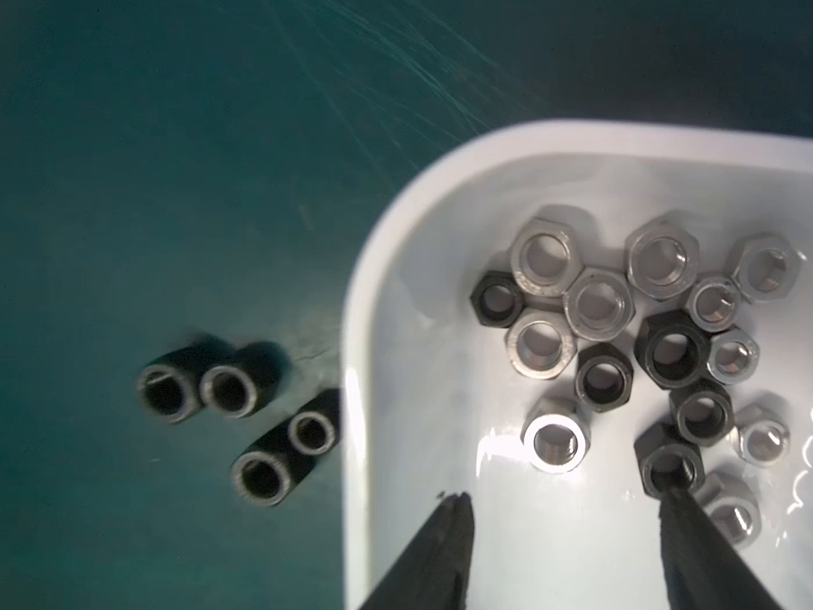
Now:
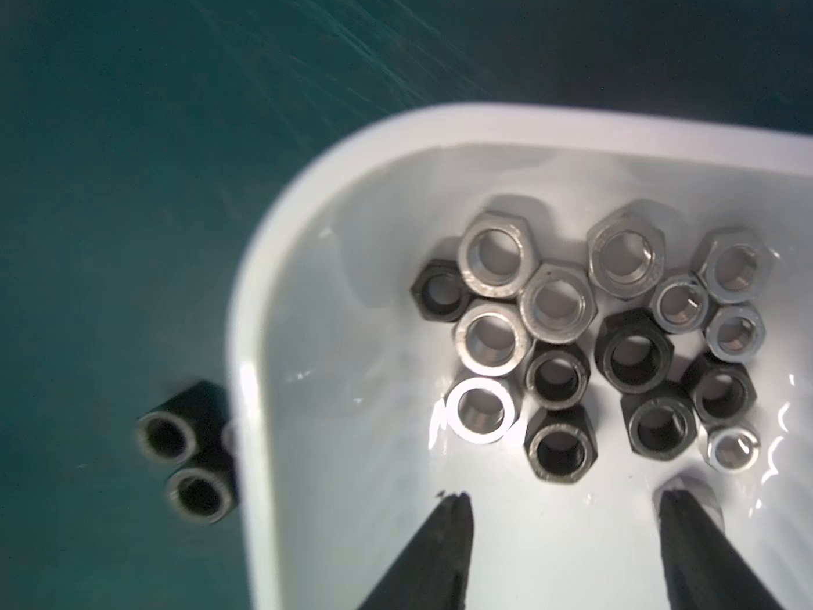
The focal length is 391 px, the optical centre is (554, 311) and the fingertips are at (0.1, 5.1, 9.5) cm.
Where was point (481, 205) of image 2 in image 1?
[532, 214]
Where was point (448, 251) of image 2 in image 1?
[502, 261]
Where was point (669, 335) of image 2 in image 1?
[706, 333]
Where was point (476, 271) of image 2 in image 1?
[526, 272]
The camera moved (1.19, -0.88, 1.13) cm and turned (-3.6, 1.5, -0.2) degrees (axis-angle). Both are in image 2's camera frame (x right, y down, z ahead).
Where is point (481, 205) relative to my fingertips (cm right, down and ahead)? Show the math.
In image 1: (532, 214)
Lens distortion: small
Corrected for the turn = (532, 214) rotated by (3.6, -1.5, 0.2) degrees = (522, 187)
Shift in x = 522 - 481 = 41 px
Pixels from centre = 522 - 554 = -32 px
Depth = (focal length * move right - pixels from centre * move ahead) / shift = (391 * 1.19 - (-32) * 1.13) / 41 = (465.29 - (-36.16)) / 41 = 501.45 / 41 = 12.2 cm
Right of the camera ~ -2.3 cm
Down from the camera ~ -3.1 cm
Offset = (right, down, depth) - fingertips = (-2.3, -3.1, 12.2) - (0.1, 5.1, 9.5) = (-2.4, -8.2, 2.7) cm
Between the fingers? no
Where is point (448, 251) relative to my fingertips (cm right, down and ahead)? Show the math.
In image 1: (502, 261)
Lens distortion: small
Corrected for the turn = (502, 261) rotated by (3.6, -1.5, 0.2) degrees = (491, 235)
Shift in x = 491 - 448 = 43 px
Pixels from centre = 491 - 554 = -63 px
Depth = (focal length * move right - pixels from centre * move ahead) / shift = (391 * 1.19 - (-63) * 1.13) / 43 = (465.29 - (-71.19)) / 43 = 536.48 / 43 = 12.5 cm
Right of the camera = (x - centre x) * depth / focal length = (448 - 554) * 12.5 / 391 = -3.4 cm
Down from the camera = (y - centre y) * depth / focal length = (251 - 311) * 12.5 / 391 = -1.9 cm
Offset = (right, down, depth) - fingertips = (-3.4, -1.9, 12.5) - (0.1, 5.1, 9.5) = (-3.5, -7.0, 3.0) cm
Between the fingers? no
